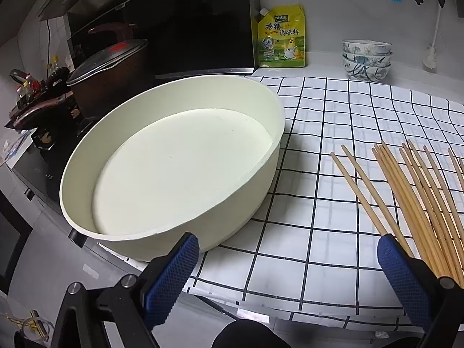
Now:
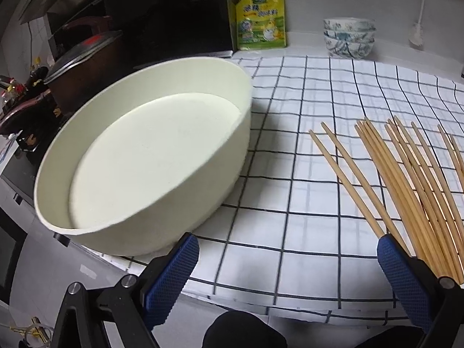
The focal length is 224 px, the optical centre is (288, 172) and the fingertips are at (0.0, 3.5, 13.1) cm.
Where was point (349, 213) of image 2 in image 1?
[367, 231]
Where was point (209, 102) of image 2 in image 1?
[236, 120]
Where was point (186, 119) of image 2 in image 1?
[214, 135]
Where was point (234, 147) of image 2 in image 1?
[268, 168]
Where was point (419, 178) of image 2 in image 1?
[430, 200]
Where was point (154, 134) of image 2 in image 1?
[182, 147]
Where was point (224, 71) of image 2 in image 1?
[254, 91]
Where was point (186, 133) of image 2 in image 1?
[215, 148]
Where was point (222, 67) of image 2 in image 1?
[252, 87]
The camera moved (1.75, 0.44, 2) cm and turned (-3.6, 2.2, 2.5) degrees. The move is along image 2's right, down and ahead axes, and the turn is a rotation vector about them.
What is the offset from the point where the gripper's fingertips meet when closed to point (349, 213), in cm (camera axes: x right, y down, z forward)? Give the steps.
Match in image 1: (367, 231)
Lens distortion: too large to triangulate
Estimated depth ~ 19.8 cm
Right of the camera ~ 5.6 cm
Down from the camera ~ 3.8 cm
Offset = (right, down, depth) - fingertips = (5.6, 3.8, 19.8) - (0.0, 3.5, 13.1) = (5.6, 0.3, 6.7) cm
Is that point where the fingertips would close? no
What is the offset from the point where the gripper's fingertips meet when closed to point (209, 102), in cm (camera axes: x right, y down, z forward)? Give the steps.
Match in image 1: (236, 120)
Lens distortion: too large to triangulate
Estimated depth ~ 28.4 cm
Right of the camera ~ -10.9 cm
Down from the camera ~ -9.5 cm
Offset = (right, down, depth) - fingertips = (-10.9, -9.5, 28.4) - (0.0, 3.5, 13.1) = (-10.9, -13.0, 15.3) cm
Is that point where the fingertips would close? no
